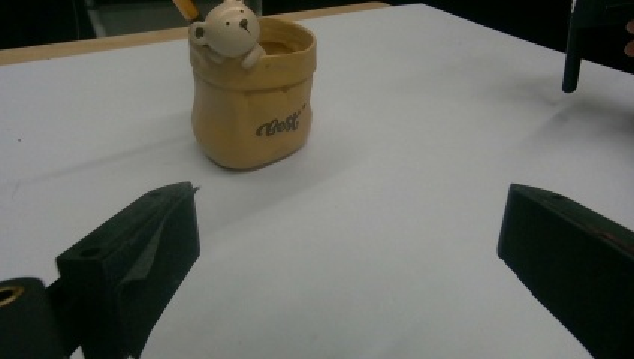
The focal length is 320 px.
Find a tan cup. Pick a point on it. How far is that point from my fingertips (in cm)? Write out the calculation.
Where the fingertips would meet: pixel (347, 198), depth: about 11.2 cm
Tan cup: pixel (251, 114), depth: about 19.2 cm
Forward = object depth - fingertip depth = 19.2 - 11.2 = 8.0 cm
Right of the fingertips: about -4.9 cm
Down from the fingertips: about -4.5 cm
Total distance = sqrt(forward^2 + right^2 + down^2) = sqrt(8.0^2 + (-4.9)^2 + (-4.5)^2) = 10.4 cm
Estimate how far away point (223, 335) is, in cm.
14.1
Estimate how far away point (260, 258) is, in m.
0.17
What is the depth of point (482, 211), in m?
0.21
